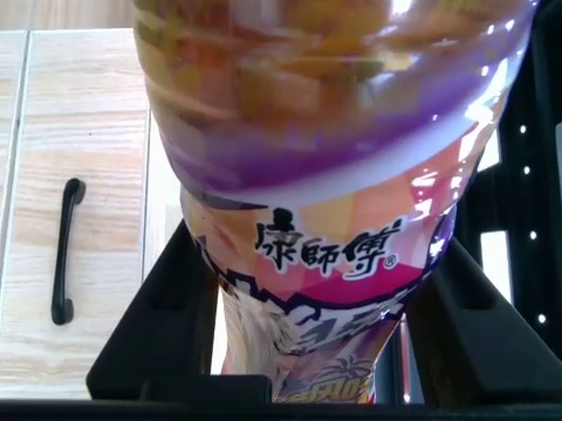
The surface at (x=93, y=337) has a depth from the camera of 33.6 centimetres.
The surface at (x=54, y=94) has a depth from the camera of 37.9 centimetres.
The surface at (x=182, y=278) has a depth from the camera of 9.1 centimetres.
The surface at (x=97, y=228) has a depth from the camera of 35.4 centimetres.
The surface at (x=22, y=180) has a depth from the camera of 36.3 centimetres.
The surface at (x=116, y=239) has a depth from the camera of 35.2 centimetres.
